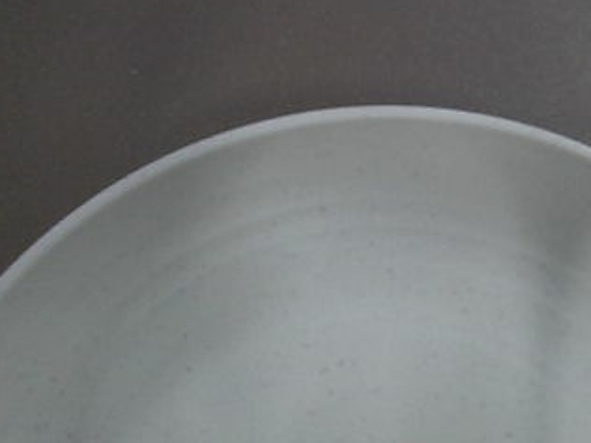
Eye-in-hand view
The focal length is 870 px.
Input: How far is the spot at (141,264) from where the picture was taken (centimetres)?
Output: 17.9 centimetres.
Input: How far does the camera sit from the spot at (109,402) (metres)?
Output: 0.179 metres.
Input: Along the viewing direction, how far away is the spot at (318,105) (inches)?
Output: 8.2 inches.
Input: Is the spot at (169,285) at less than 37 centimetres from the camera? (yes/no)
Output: Yes.
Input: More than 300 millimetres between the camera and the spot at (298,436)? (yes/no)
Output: No.
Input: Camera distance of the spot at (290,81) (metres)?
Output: 0.209 metres.
